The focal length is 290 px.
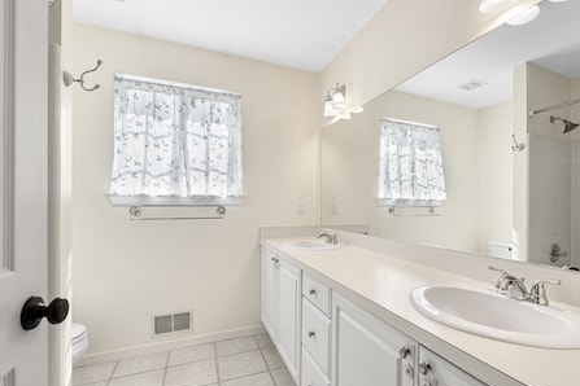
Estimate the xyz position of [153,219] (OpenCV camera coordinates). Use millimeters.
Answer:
(-1004, 213, 2428)

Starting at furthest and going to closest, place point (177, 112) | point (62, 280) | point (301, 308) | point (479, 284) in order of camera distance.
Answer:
point (177, 112)
point (301, 308)
point (62, 280)
point (479, 284)

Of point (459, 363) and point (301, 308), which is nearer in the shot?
point (459, 363)

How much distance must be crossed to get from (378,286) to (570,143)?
853 millimetres

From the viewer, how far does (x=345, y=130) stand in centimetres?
243

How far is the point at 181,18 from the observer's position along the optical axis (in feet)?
7.35

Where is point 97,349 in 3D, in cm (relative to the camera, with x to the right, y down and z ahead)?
(-135, 114, 231)

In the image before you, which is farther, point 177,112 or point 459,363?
point 177,112

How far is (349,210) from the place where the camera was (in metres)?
2.30

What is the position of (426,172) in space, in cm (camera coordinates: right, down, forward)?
(83, -12, 164)

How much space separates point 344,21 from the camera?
2109 millimetres

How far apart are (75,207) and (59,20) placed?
142cm

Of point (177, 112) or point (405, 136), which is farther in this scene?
point (177, 112)

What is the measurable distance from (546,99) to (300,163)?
2025mm

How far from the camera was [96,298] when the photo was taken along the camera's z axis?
2329 millimetres

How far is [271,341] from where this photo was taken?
2415 mm

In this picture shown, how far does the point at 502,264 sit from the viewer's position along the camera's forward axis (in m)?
1.06

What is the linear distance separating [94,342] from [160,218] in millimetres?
985

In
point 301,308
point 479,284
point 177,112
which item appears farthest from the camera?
point 177,112

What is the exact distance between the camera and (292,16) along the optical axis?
2.10 metres

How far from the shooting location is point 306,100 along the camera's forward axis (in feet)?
9.44

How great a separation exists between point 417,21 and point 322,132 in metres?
1.39

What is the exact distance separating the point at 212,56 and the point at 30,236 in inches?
88.5
